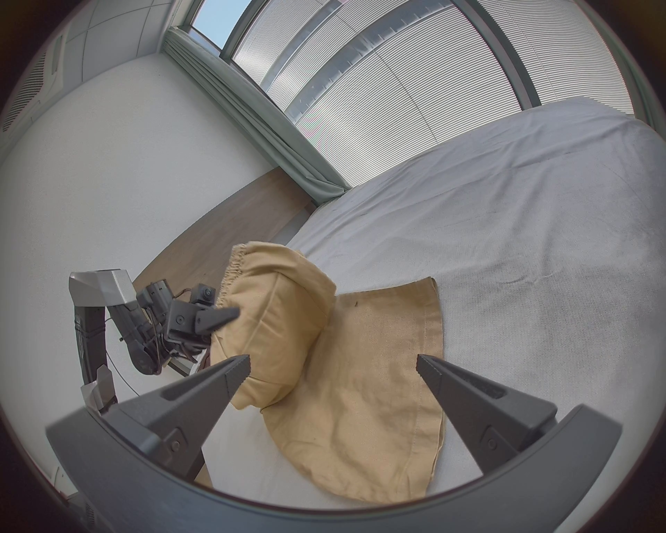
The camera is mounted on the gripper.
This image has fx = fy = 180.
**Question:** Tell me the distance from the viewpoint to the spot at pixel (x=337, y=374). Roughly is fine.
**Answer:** That's 23 centimeters.

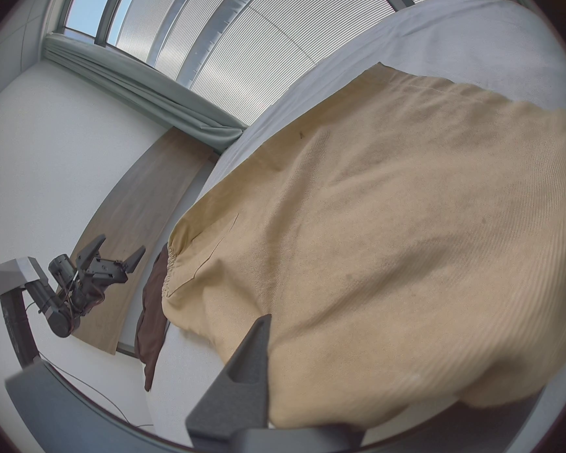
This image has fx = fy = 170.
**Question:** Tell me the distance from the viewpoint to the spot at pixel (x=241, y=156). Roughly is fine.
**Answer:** That's 52 centimeters.

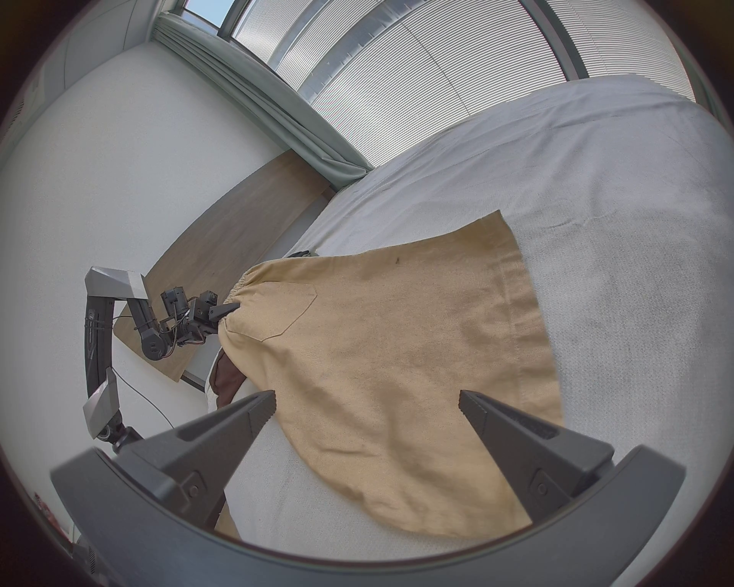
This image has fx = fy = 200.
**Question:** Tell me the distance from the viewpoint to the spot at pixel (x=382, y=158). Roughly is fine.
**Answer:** That's 111 centimeters.

